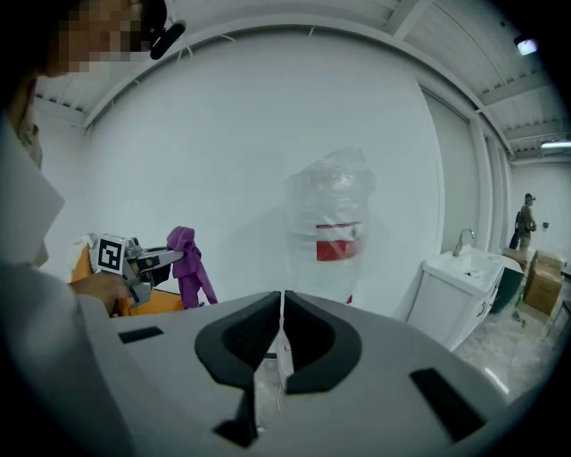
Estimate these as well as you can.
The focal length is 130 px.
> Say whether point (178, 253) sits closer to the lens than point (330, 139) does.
yep
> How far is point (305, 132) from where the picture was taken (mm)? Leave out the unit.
652
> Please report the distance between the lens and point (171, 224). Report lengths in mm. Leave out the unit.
710
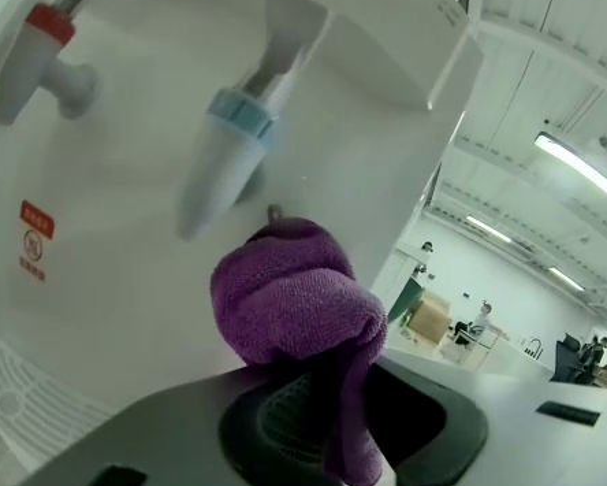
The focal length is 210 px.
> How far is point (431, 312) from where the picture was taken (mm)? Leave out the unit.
2626
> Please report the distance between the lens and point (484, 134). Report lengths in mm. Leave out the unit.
2040
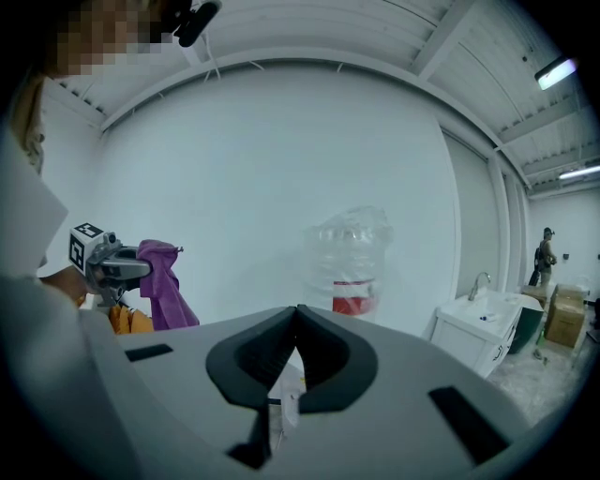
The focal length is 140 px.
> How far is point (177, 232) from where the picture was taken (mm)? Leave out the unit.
712
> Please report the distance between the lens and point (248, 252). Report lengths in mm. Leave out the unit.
721
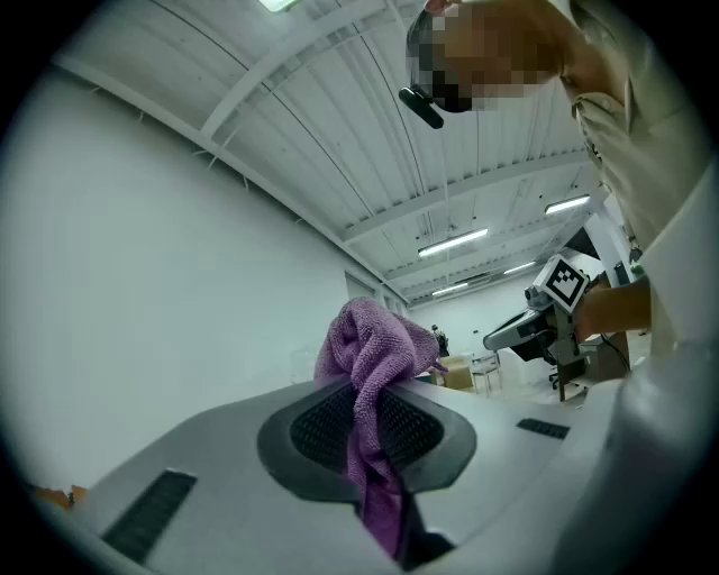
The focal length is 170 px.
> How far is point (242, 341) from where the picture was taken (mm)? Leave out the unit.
911
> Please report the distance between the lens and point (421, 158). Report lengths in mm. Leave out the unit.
1505
